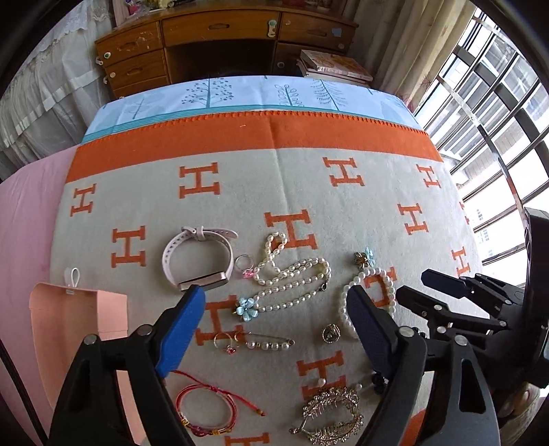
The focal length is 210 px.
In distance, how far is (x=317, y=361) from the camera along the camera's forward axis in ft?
0.56

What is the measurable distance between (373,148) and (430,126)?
2.263ft

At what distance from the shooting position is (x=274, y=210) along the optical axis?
21.6cm

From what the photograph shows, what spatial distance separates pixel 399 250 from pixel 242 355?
207mm

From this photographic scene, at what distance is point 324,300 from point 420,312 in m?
0.09

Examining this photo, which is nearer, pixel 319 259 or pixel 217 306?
pixel 217 306

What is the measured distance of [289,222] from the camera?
214 millimetres

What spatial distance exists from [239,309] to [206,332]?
0.04 meters

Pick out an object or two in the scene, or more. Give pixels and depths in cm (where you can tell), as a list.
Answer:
- orange-and-grey H-pattern blanket (274, 191): 22.4 cm
- pink watch (195, 257): 19.1 cm
- blue flower (247, 308): 17.4 cm
- pearl bracelet (343, 298)
- barred window (497, 102)
- small gold brooch (331, 333): 17.8 cm

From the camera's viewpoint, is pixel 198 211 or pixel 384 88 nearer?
pixel 198 211

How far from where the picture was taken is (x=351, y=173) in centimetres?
24.7

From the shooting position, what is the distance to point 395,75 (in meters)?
0.47

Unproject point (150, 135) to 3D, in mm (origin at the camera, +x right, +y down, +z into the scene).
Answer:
(-172, -135, 235)

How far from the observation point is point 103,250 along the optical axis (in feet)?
0.58

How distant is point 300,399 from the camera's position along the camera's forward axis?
15.4cm

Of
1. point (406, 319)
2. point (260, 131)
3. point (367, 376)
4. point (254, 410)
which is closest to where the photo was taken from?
point (254, 410)

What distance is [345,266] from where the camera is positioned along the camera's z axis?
0.671ft

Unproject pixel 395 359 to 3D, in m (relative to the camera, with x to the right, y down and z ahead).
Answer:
(0.047, 0.049, 0.061)
